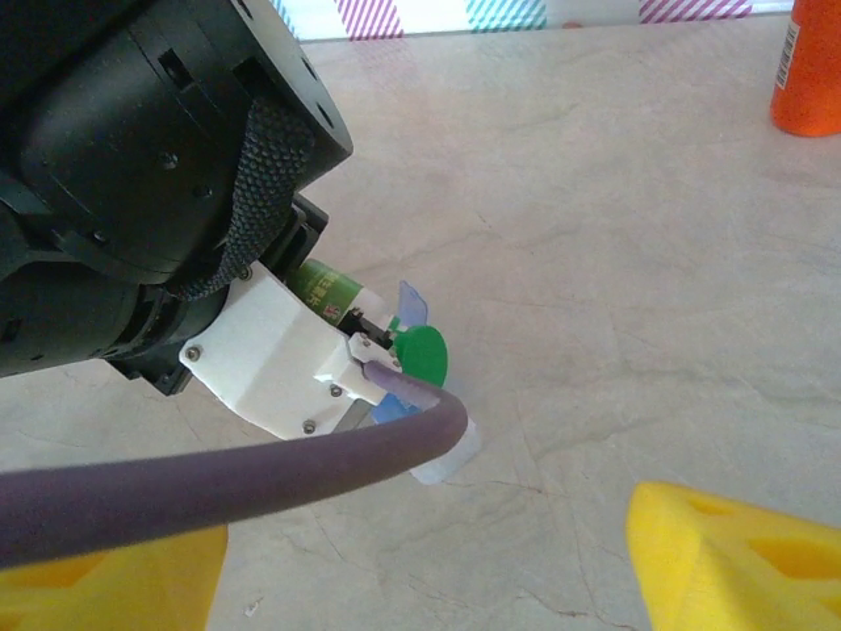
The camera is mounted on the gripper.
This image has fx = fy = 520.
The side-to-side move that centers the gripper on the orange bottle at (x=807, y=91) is 0.233 m to the right.
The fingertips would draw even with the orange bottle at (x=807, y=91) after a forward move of 0.268 m.
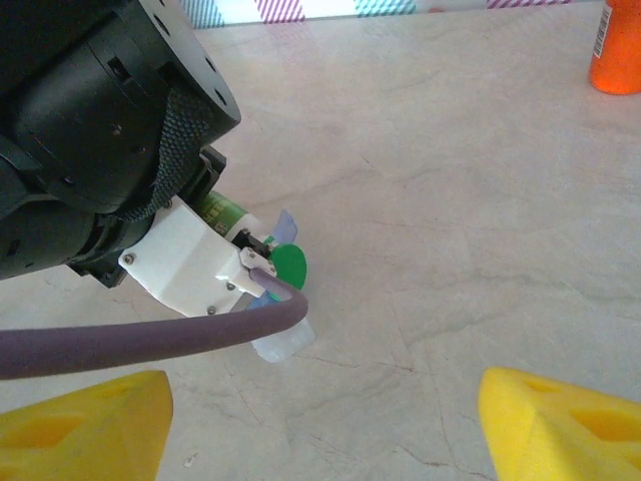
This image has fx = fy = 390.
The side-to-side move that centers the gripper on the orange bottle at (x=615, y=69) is 0.233 m to the right.
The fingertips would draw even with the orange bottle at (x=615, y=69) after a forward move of 0.269 m.
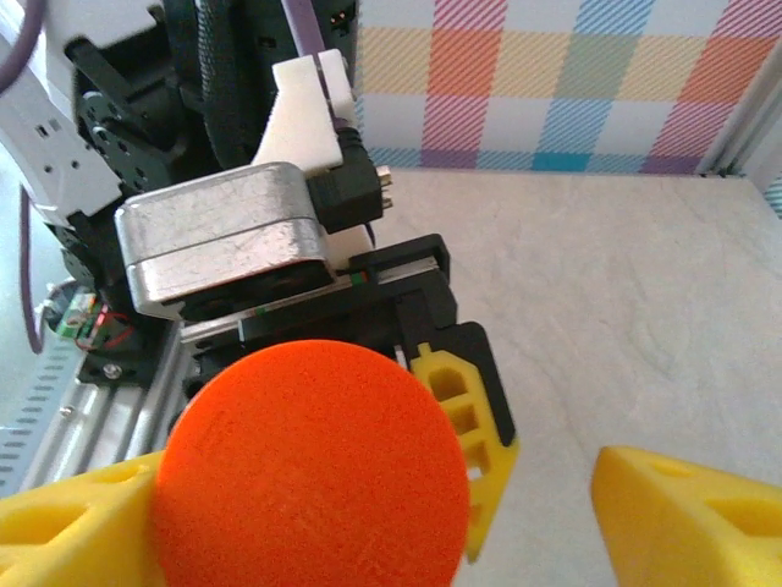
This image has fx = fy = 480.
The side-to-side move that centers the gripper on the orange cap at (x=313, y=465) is 0.013 m to the left.
